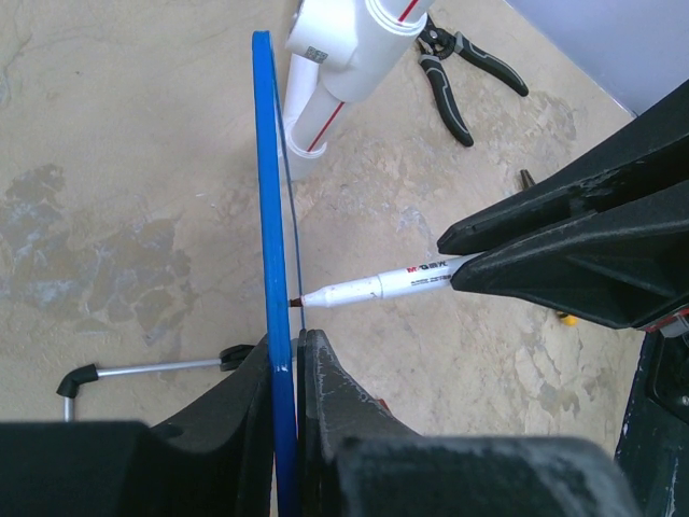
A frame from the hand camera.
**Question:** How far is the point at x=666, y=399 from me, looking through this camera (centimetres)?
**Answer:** 46.5 cm.

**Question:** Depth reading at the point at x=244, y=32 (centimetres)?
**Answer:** 40.8 cm.

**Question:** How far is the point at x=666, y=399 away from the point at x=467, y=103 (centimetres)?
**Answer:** 35.5 cm.

